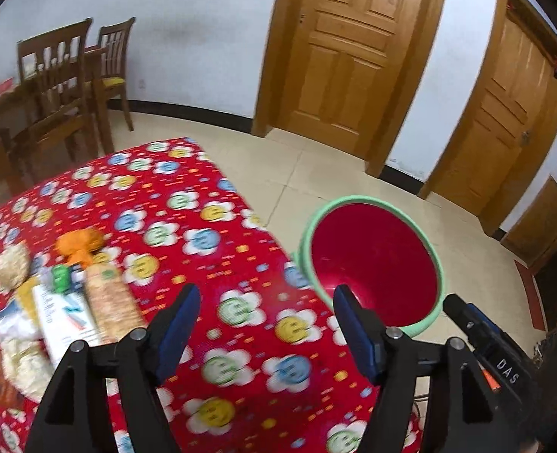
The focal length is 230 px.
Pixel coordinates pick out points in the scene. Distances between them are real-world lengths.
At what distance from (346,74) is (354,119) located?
34.8 cm

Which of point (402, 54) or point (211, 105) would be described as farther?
point (211, 105)

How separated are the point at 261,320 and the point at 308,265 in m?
0.122

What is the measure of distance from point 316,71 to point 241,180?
98.6cm

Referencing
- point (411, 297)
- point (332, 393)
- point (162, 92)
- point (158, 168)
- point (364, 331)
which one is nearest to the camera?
point (364, 331)

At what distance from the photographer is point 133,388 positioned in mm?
44

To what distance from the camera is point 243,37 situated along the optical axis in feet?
3.735

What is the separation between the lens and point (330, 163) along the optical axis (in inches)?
61.49

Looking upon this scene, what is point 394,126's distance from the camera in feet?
4.176

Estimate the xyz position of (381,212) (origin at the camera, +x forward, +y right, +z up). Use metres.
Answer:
(0.394, 0.188, 0.025)

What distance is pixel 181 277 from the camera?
207 mm

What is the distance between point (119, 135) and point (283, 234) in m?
1.497

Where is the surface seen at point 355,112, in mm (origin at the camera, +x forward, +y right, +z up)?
(1505, 575, 836)

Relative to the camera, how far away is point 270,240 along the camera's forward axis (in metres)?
0.260

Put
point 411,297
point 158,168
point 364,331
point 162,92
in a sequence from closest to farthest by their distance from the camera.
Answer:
1. point 364,331
2. point 158,168
3. point 411,297
4. point 162,92

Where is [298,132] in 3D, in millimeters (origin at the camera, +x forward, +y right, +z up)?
(1744, 163, 751)

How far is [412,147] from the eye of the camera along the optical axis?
1.323 metres

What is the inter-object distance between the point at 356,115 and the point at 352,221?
1.444 m

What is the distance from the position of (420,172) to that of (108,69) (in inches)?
94.74

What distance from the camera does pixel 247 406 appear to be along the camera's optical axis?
14.0cm

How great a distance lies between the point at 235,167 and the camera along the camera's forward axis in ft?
4.323

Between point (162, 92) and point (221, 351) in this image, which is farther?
point (162, 92)

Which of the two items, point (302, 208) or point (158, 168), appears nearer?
point (158, 168)
